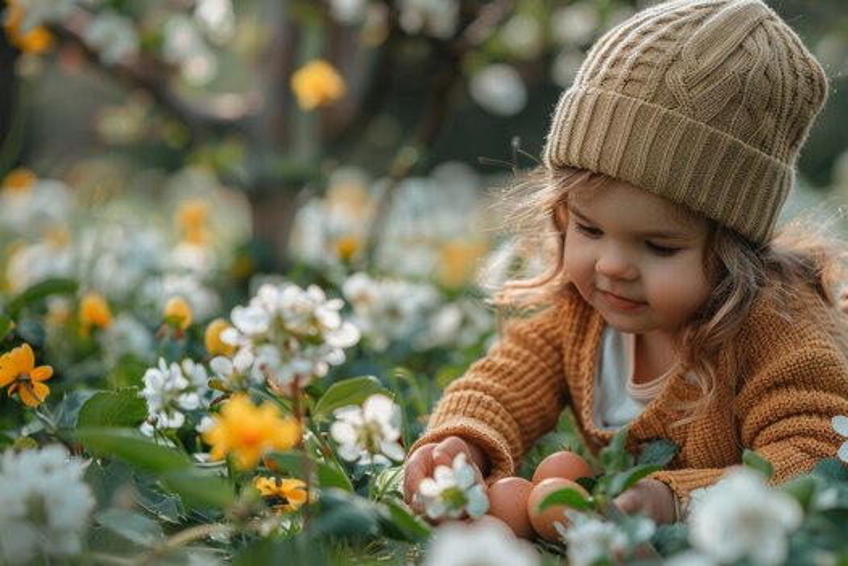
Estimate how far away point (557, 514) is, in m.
2.202
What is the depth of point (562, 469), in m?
2.281
